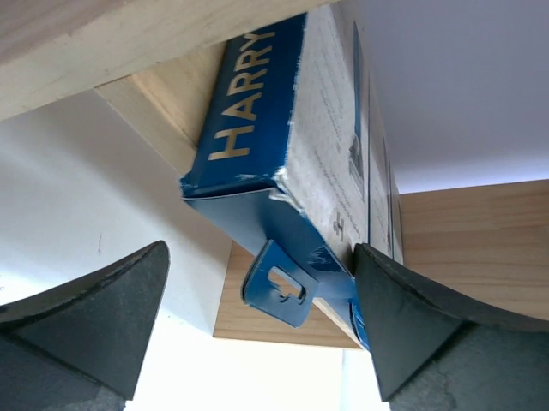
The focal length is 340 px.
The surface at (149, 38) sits 7.4 cm from the camera.
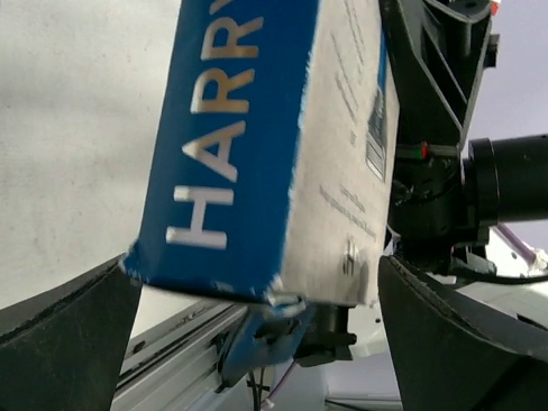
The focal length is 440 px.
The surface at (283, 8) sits 8.6 cm from the camera.
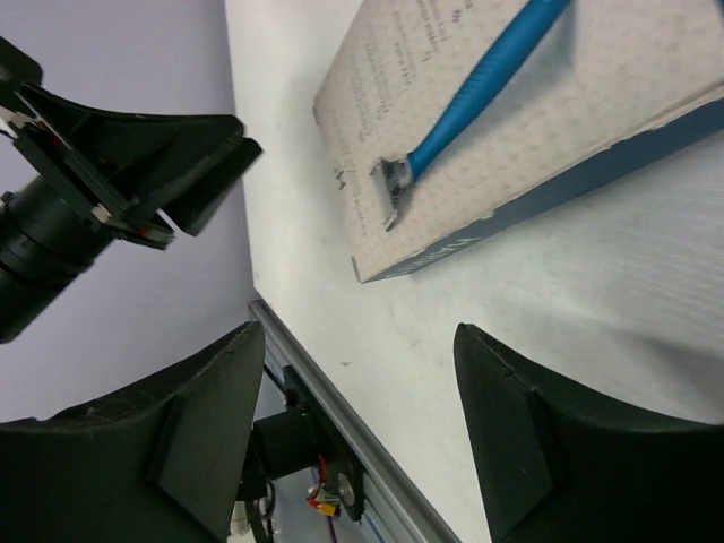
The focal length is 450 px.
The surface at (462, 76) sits 14.5 cm from the camera.
